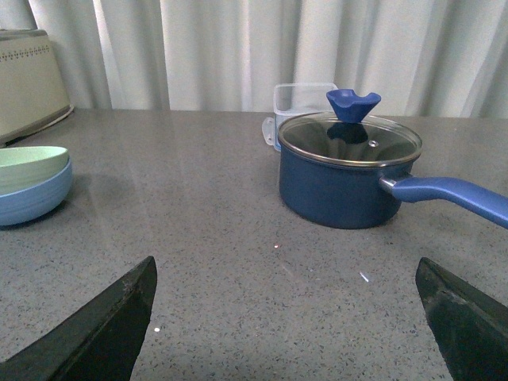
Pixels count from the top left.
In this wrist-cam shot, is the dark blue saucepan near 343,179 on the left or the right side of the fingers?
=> Right, no doubt.
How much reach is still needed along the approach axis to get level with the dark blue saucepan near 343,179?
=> 0.220m forward.
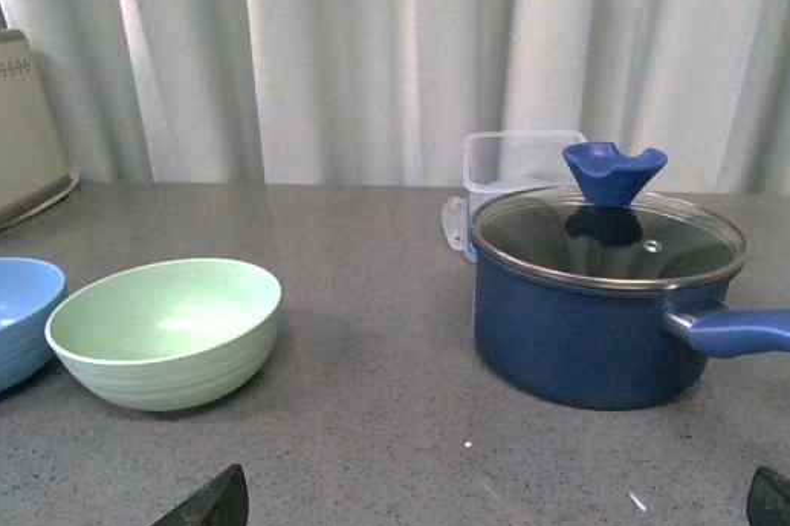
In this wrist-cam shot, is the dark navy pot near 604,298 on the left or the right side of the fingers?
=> Right, no doubt.
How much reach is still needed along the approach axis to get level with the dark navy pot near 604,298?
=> 0.219m forward.
